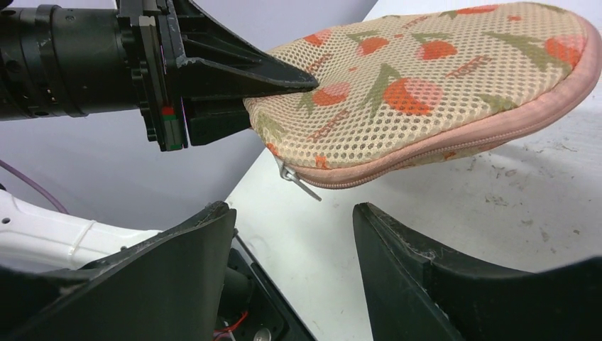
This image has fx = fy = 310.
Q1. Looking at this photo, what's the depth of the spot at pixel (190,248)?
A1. 9.3 cm

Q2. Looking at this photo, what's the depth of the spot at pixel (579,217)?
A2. 25.1 cm

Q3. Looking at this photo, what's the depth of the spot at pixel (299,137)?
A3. 13.6 cm

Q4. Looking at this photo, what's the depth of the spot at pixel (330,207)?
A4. 44.6 cm

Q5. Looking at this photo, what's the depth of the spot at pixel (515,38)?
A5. 13.6 cm

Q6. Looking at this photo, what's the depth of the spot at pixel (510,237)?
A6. 27.5 cm

